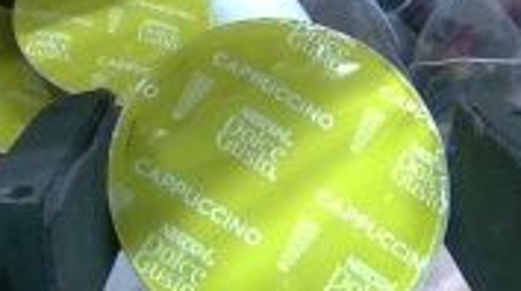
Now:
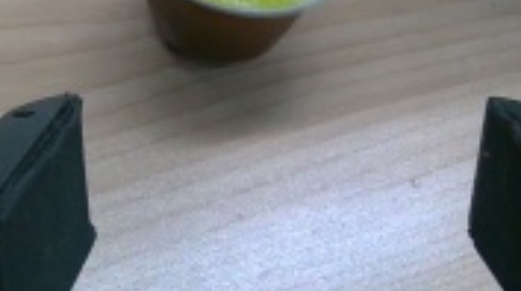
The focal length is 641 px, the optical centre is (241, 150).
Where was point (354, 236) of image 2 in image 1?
out of view
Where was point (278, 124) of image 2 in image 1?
out of view
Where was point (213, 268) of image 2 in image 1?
out of view
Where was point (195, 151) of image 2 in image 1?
out of view
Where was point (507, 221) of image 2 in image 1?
on the gripper
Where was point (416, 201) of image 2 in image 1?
out of view
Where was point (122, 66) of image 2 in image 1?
out of view
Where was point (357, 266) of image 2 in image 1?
out of view
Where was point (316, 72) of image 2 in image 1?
out of view
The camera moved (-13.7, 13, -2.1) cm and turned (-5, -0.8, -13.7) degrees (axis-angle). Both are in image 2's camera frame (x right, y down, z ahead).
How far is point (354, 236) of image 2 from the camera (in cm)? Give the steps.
Match in image 1: out of view, so can't triangulate
Depth ~ 15.5 cm
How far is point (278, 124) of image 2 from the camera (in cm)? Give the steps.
Match in image 1: out of view, so can't triangulate
Depth ~ 16.8 cm
